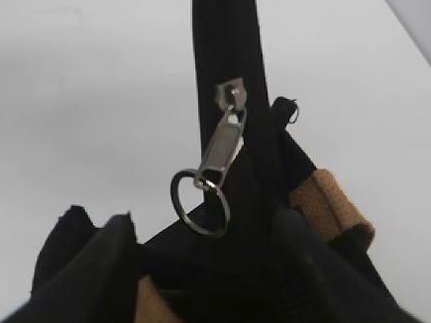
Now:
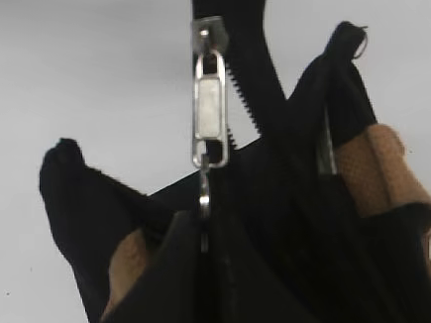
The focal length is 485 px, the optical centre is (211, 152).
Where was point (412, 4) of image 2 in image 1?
[301, 84]
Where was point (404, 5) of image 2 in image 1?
[295, 85]
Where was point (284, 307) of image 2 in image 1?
on the gripper
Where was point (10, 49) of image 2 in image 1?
out of view
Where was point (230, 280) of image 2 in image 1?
on the gripper
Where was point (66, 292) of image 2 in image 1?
out of view
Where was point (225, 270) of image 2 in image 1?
on the gripper
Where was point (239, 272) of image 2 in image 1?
on the gripper
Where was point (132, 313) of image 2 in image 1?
on the gripper
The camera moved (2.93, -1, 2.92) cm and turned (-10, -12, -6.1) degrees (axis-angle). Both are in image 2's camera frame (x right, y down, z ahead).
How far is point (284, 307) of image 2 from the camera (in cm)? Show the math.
In image 1: it moves with the camera, so can't triangulate
Depth ≈ 7.9 cm
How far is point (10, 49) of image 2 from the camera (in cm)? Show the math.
In image 1: out of view, so can't triangulate
Depth ≈ 35.1 cm
